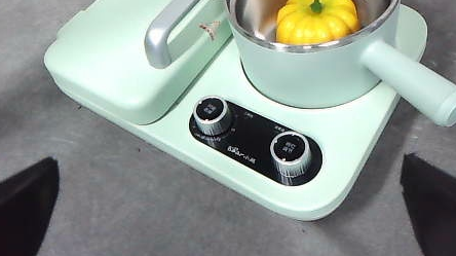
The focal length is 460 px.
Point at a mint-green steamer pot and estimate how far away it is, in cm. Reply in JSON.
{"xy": [327, 74], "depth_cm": 39.0}
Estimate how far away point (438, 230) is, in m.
0.103
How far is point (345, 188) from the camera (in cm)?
37.6
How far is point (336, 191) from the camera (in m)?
0.373
